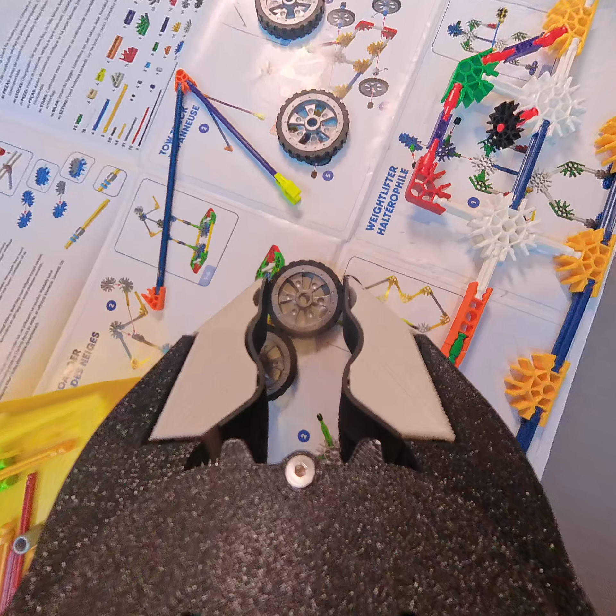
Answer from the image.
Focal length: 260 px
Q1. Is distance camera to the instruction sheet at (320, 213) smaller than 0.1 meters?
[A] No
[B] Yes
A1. [A]

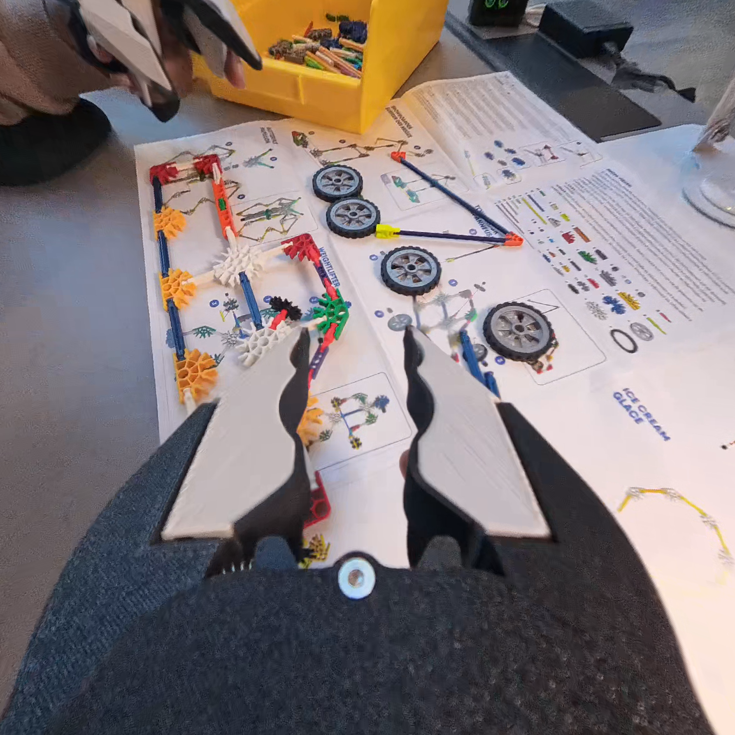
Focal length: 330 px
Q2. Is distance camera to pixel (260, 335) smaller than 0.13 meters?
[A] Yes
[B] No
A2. [B]

